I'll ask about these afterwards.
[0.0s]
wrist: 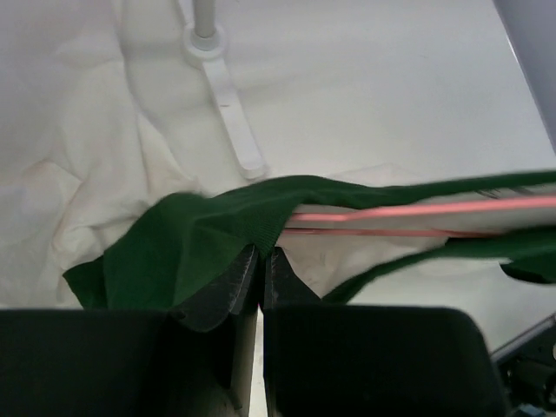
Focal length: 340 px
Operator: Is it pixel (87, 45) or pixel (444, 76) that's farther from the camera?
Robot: Pixel (444, 76)
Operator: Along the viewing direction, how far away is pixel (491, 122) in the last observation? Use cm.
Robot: 55.0 centimetres
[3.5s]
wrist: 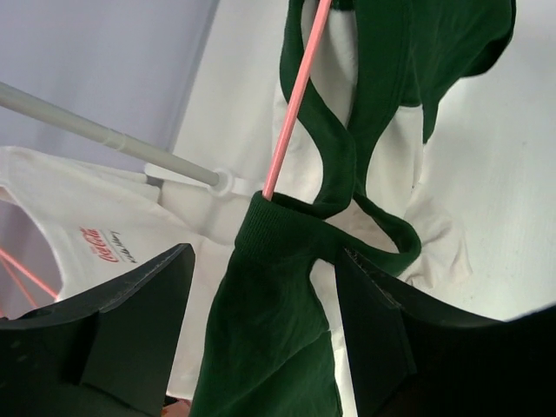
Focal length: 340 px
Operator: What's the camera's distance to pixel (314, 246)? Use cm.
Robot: 14.4 centimetres
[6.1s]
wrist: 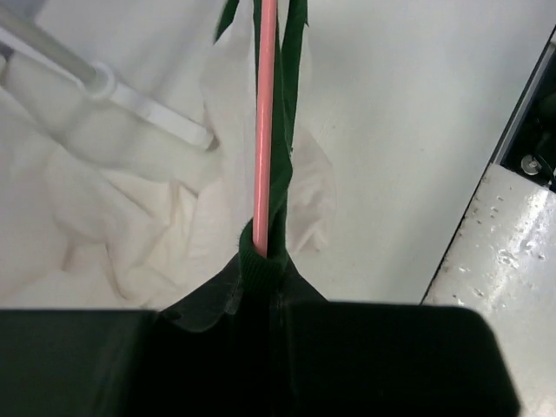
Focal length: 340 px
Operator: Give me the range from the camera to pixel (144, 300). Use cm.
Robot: 45.7 centimetres
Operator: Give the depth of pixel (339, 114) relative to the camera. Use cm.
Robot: 49.5 centimetres
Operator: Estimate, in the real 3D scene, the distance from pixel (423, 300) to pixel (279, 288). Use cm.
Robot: 44.3 centimetres
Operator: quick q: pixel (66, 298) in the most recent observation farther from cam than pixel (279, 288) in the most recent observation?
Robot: Yep
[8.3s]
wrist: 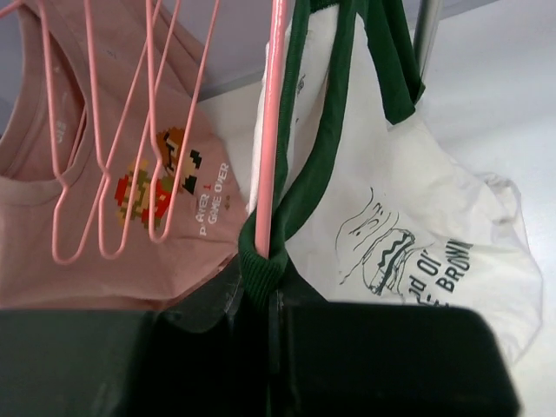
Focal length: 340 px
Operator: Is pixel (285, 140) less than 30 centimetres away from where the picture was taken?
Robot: Yep
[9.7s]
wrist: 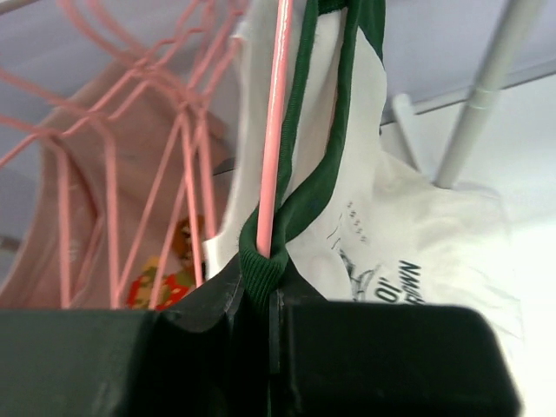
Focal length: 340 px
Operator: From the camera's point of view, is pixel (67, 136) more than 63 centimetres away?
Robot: Nope
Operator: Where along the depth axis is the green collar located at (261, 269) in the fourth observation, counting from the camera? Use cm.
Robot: 9.7 centimetres
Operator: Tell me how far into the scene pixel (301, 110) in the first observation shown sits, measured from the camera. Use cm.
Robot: 47.3 centimetres
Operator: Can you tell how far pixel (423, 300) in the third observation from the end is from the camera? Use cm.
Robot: 47.3 centimetres
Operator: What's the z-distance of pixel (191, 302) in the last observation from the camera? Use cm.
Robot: 8.4 centimetres
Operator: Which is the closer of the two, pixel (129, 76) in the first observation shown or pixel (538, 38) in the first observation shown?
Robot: Pixel (129, 76) in the first observation shown
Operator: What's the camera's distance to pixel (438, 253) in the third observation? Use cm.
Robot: 47.6 centimetres
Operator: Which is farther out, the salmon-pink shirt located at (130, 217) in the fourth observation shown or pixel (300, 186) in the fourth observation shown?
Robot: The salmon-pink shirt located at (130, 217) in the fourth observation shown
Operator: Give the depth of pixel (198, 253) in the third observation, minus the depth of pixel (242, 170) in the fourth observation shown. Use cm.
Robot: -11.4 centimetres
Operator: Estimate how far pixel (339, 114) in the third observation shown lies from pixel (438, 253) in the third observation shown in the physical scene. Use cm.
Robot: 24.4 centimetres
